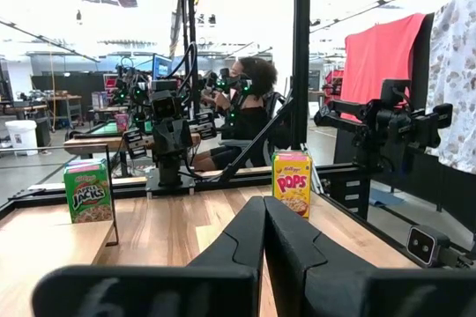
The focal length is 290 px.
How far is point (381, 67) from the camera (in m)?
2.75
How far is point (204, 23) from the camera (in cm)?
428.4
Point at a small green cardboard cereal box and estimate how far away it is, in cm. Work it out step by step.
Pixel: (85, 177)
Edge pixels: (85, 165), (91, 221)
Size in the image = √((91 - 85)² + (221 - 165)²) = 56 px
Actual size ≈ 10.0 cm
Distance = focal length · actual size / size in the image = 290 · 10.0 / 56 = 51.8 cm
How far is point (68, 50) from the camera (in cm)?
433.1
